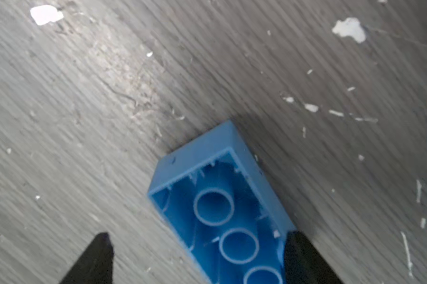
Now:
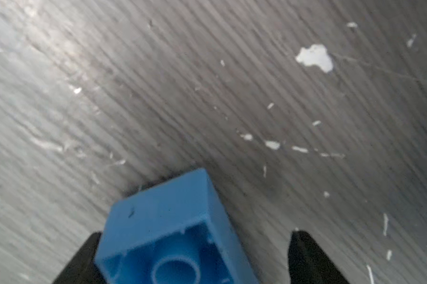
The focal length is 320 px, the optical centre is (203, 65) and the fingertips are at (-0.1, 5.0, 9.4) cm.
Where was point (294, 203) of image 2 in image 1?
[331, 165]
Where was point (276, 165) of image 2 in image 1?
[315, 127]
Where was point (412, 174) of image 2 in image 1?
out of view
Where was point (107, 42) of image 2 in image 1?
[175, 14]
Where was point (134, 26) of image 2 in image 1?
[197, 1]
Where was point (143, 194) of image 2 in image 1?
[191, 142]
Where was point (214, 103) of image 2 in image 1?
[260, 68]
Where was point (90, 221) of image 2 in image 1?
[152, 170]
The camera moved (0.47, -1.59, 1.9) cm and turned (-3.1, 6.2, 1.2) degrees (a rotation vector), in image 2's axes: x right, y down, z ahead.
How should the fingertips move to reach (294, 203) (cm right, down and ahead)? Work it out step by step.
Match in image 1: (331, 165)
Lens distortion: small
Corrected for the turn = (331, 165) rotated by (3.1, -6.2, -1.2) degrees = (293, 141)
Shift in y = 141 − 203 = -62 px
Pixels from centre = 141 − 65 = 76 px
Depth = (focal length × move down − pixels from centre × move ahead) / shift = (320 × (-1.59) − 76 × 1.9) / (-62) = (-508.8 − 144.4) / (-62) = -653.2 / (-62) = 10.5 cm
Right of the camera ≈ 3.0 cm
Down from the camera ≈ 4.3 cm
From the fingertips = (right, down, depth) − fingertips = (3.0, 4.3, 10.5) − (-0.1, 5.0, 9.4) = (3.1, -0.7, 1.1) cm
Would closing now pinch that exact spot? maybe
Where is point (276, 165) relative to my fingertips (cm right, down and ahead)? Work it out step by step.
Match in image 1: (315, 127)
Lens distortion: small
Corrected for the turn = (315, 127) rotated by (3.1, -6.2, -1.2) degrees = (278, 106)
Shift in y = 106 − 165 = -59 px
Pixels from centre = 106 − 65 = 41 px
Depth = (focal length × move down − pixels from centre × move ahead) / shift = (320 × (-1.59) − 41 × 1.9) / (-59) = (-508.8 − 77.9) / (-59) = -586.7 / (-59) = 9.9 cm
Right of the camera ≈ 2.3 cm
Down from the camera ≈ 2.9 cm
From the fingertips = (right, down, depth) − fingertips = (2.3, 2.9, 9.9) − (-0.1, 5.0, 9.4) = (2.4, -2.1, 0.5) cm
Would closing now pinch that exact spot? maybe
